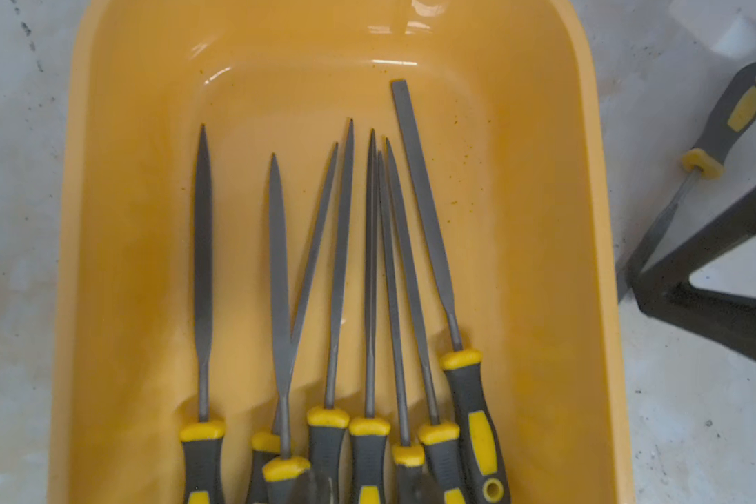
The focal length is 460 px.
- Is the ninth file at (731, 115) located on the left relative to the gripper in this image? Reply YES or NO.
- NO
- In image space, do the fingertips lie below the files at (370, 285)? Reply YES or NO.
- YES
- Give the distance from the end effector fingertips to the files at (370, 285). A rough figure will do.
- 101 mm
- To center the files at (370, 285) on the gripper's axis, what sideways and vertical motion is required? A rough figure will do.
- right by 10 mm, down by 23 mm
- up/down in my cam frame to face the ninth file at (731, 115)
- up
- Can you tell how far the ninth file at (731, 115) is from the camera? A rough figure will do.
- 216 mm
